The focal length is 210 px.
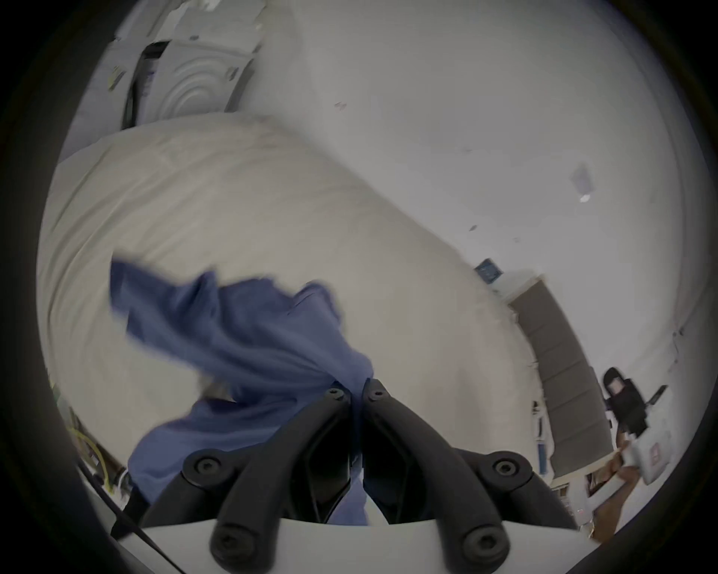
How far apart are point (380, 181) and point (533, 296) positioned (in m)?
1.170

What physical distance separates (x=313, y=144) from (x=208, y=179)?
813 mm

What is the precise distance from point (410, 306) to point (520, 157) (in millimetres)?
1067

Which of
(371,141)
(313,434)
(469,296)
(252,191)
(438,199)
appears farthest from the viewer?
(438,199)

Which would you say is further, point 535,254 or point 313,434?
point 535,254

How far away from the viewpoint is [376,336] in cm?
38.6

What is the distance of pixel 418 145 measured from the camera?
88.2cm

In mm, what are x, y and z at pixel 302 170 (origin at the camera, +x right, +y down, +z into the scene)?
(-192, -395, 631)

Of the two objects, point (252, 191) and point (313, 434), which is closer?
point (313, 434)

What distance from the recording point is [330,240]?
0.475 metres

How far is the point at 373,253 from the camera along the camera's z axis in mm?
551

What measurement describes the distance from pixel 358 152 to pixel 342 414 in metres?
1.163

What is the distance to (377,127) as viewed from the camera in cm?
86.3

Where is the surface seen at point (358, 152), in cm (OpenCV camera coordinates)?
(-0.8, -70.5, 96.0)

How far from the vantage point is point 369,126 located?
0.865 meters

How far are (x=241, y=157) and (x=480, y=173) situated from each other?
1083mm

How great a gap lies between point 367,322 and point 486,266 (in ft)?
3.795

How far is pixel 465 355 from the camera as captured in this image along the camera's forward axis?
0.529 metres

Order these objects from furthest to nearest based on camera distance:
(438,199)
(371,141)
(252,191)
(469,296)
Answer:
1. (438,199)
2. (371,141)
3. (469,296)
4. (252,191)

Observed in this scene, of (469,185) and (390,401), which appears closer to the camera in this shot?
(390,401)

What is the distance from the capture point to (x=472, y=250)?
1164 millimetres

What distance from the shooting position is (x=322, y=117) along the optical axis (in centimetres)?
86.5

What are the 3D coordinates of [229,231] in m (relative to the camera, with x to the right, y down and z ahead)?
(-0.232, -0.101, 0.322)
